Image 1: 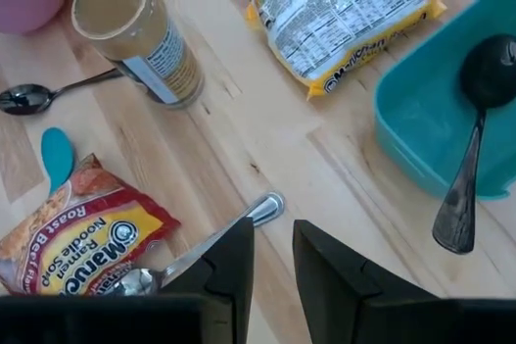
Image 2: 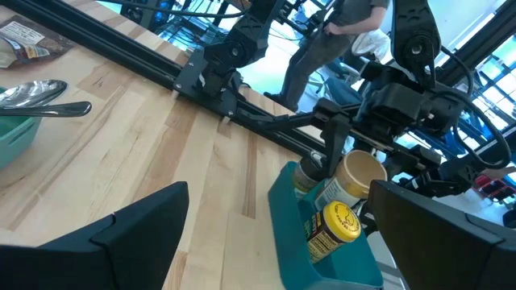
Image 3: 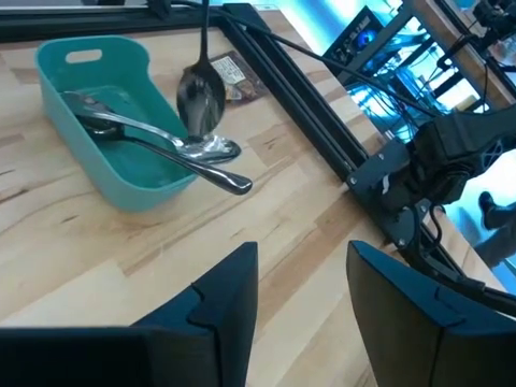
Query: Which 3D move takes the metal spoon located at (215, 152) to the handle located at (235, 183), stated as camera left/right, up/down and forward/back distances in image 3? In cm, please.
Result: 1.9 right, 2.8 down, 2.0 back
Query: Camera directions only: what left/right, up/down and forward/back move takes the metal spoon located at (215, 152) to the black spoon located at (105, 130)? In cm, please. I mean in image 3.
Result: 10.1 left, 2.1 up, 0.9 forward
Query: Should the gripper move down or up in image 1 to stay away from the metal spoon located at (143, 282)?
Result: up
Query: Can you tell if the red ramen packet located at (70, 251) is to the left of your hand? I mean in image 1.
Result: yes
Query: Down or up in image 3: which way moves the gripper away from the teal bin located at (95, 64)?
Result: down
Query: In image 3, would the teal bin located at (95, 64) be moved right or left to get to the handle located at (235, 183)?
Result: right
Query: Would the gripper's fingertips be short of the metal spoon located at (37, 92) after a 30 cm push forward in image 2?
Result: no
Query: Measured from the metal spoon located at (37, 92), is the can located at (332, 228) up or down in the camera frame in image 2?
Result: down
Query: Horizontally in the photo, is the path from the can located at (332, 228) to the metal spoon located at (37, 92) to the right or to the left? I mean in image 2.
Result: left
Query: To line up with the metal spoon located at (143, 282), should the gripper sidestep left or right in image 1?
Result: left
